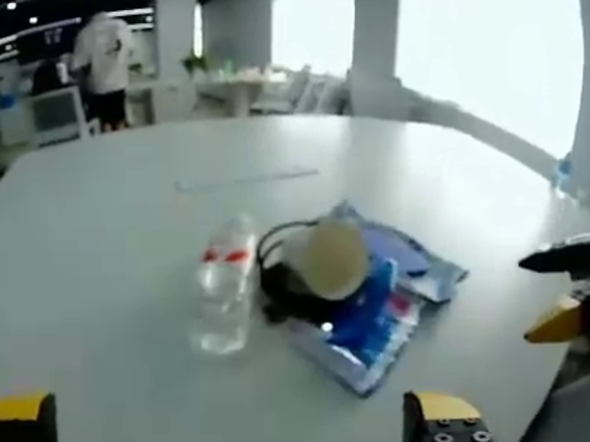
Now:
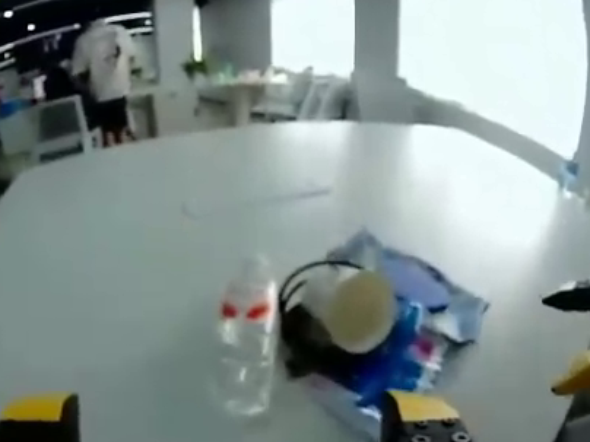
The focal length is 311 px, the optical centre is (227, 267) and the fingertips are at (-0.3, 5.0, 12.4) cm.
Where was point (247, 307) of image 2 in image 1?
[227, 252]
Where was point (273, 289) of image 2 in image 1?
[252, 240]
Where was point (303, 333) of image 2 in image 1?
[281, 284]
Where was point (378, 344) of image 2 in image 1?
[353, 293]
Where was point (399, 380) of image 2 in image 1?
[376, 330]
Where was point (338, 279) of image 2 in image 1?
[313, 233]
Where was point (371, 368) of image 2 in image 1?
[347, 316]
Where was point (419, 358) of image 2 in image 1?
[396, 313]
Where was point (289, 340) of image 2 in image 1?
[268, 290]
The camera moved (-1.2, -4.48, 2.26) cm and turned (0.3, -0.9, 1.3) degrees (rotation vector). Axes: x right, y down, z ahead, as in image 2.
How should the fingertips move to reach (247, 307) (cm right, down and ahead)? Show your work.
Match in image 1: (227, 252)
Lens distortion: small
With the camera's turn undone = (227, 252) rotated by (-0.3, 0.9, -1.3) degrees = (232, 254)
Disparity in y = 254 - 307 = -53 px
Pixels from centre = 254 - 267 = -13 px
Depth = (focal length * move down - pixels from centre * move ahead) / disparity = (311 * (-4.48) - (-13) * 2.26) / (-53) = (-1393.28 - (-29.38)) / (-53) = -1363.9 / (-53) = 25.7 cm
Right of the camera = (x - centre x) * depth / focal length = (247 - 227) * 25.7 / 311 = 1.7 cm
Down from the camera = (y - centre y) * depth / focal length = (307 - 267) * 25.7 / 311 = 3.3 cm
From the fingertips = (right, down, depth) - fingertips = (1.7, 3.3, 25.7) - (-0.3, 5.0, 12.4) = (2.0, -1.7, 13.3) cm
Between the fingers? no
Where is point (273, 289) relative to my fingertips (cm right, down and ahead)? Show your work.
Match in image 1: (252, 240)
Lens distortion: small
With the camera's turn undone = (252, 240) rotated by (-0.3, 0.9, -1.3) degrees = (256, 241)
Disparity in y = 241 - 289 = -48 px
Pixels from centre = 241 - 267 = -26 px
Depth = (focal length * move down - pixels from centre * move ahead) / disparity = (311 * (-4.48) - (-26) * 2.26) / (-48) = (-1393.28 - (-58.76)) / (-48) = -1334.52 / (-48) = 27.8 cm
Right of the camera = (x - centre x) * depth / focal length = (273 - 227) * 27.8 / 311 = 4.1 cm
Down from the camera = (y - centre y) * depth / focal length = (289 - 267) * 27.8 / 311 = 2.0 cm
From the fingertips = (right, down, depth) - fingertips = (4.1, 2.0, 27.8) - (-0.3, 5.0, 12.4) = (4.4, -3.0, 15.4) cm
Between the fingers? no
